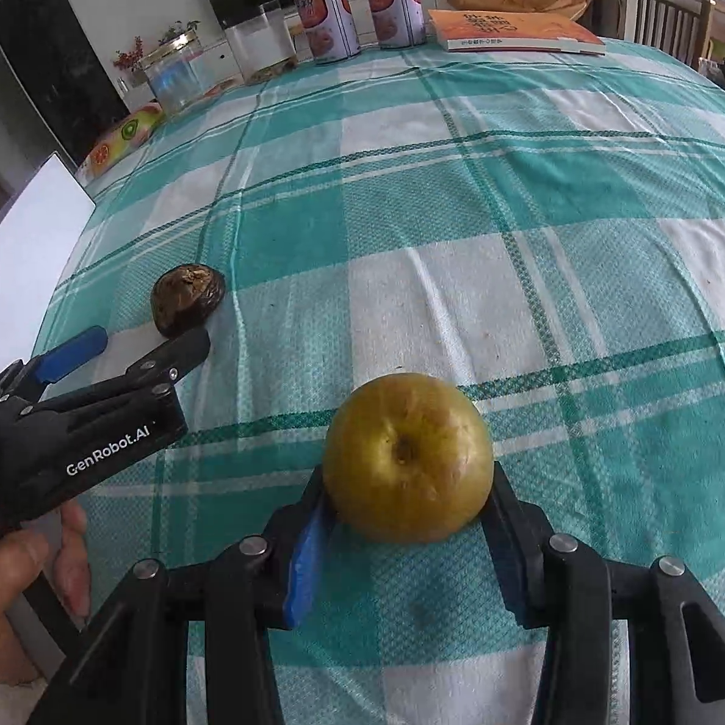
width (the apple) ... 4.5 centimeters
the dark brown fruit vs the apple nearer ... the apple
